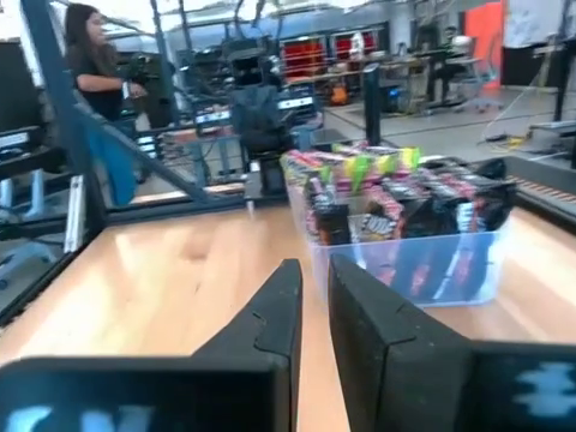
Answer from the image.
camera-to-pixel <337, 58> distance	4.39 m
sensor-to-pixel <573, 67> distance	3.55 m
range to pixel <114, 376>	0.03 m
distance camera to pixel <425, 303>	0.40 m
